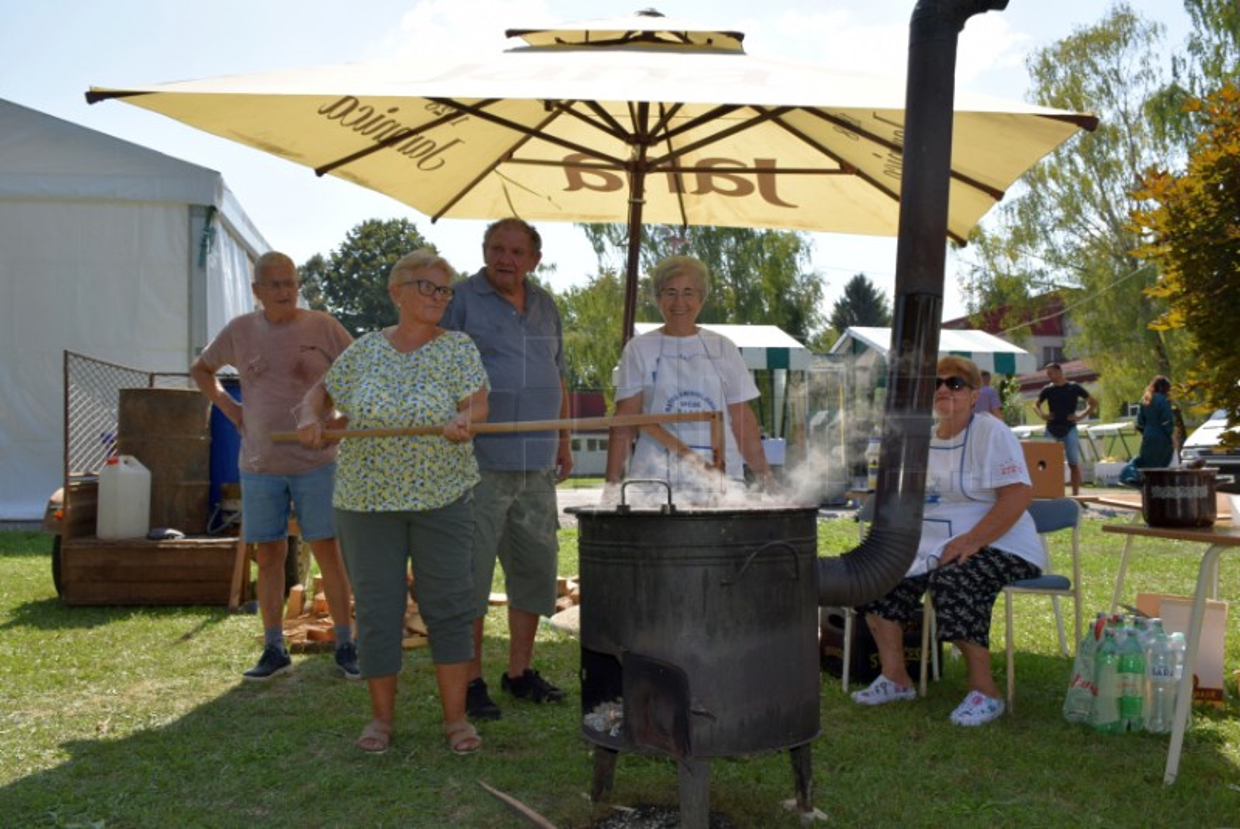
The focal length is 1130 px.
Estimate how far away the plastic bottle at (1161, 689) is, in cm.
416.0
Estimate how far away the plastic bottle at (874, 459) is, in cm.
388.8
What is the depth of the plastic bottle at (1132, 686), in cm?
415.2
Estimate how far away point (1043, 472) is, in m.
5.770
